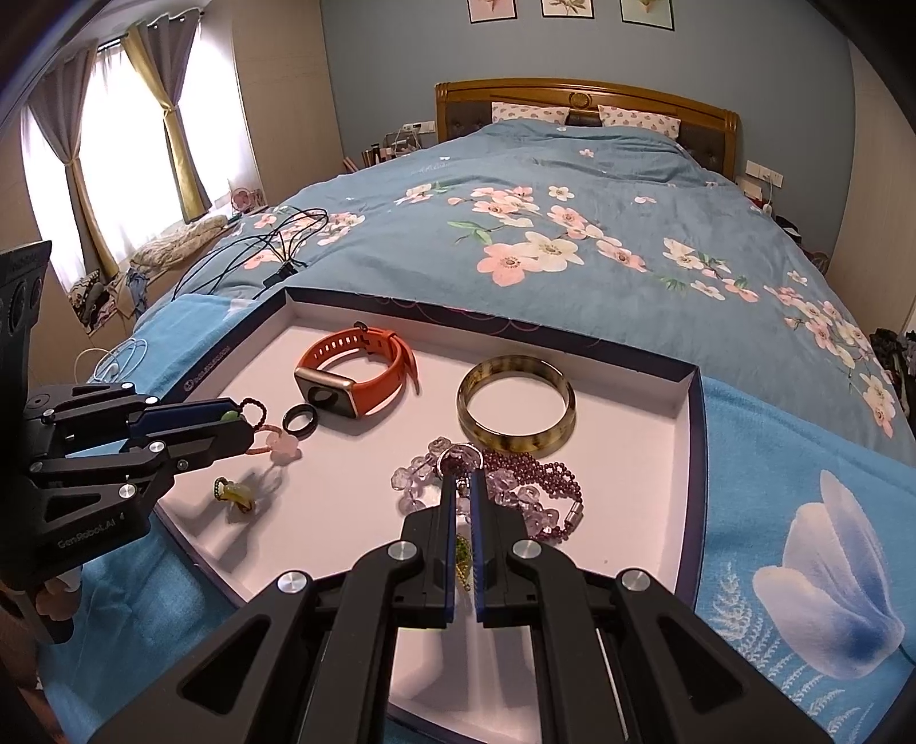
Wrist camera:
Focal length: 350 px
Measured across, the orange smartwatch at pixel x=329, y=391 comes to 7 cm.
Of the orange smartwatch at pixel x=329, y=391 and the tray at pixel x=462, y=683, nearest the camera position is the tray.
